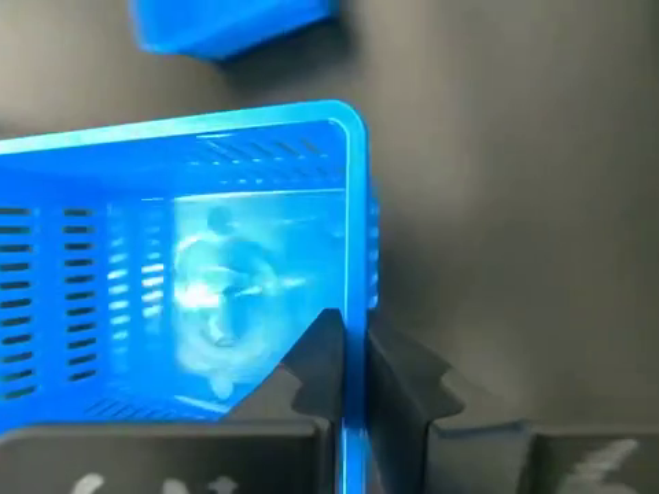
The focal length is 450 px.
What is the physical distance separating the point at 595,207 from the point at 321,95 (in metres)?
0.177

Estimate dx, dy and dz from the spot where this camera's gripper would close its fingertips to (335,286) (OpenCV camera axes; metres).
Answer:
(-0.003, -0.005, 0.066)

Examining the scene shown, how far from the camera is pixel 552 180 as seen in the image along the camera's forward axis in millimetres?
262

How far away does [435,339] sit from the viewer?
11.03 inches

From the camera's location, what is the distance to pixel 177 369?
0.194 m

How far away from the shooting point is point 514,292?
10.58 inches

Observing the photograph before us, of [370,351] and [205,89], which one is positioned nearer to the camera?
[370,351]

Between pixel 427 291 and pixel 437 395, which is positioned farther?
pixel 427 291

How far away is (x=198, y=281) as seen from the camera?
0.194 meters

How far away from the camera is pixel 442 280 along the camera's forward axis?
0.912 feet

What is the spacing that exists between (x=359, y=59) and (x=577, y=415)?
25.3cm

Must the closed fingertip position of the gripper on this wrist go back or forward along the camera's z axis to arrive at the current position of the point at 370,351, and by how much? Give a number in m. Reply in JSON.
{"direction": "back", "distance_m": 0.024}

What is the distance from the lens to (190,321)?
0.637 feet

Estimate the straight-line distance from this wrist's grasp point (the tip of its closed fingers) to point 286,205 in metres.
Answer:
0.085

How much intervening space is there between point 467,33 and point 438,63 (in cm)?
2.3

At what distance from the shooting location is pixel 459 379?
0.229 ft

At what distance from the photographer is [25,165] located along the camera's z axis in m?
0.153

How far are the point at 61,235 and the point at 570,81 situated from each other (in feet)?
0.907

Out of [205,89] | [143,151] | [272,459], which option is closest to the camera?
[272,459]

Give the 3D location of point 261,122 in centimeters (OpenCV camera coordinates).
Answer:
(-1.6, -3.0, 10.6)

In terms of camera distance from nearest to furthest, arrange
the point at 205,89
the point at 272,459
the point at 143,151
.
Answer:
the point at 272,459 → the point at 143,151 → the point at 205,89

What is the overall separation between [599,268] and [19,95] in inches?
17.20

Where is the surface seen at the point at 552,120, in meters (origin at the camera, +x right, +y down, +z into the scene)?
(0.128, -0.073, 0.261)

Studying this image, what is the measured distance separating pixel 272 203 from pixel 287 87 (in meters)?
0.143

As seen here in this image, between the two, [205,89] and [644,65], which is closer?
[644,65]

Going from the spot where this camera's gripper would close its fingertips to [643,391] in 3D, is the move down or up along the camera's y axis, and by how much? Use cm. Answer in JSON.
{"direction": "down", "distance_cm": 6.1}

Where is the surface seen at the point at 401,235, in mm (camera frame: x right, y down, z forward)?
(45, -7, 283)
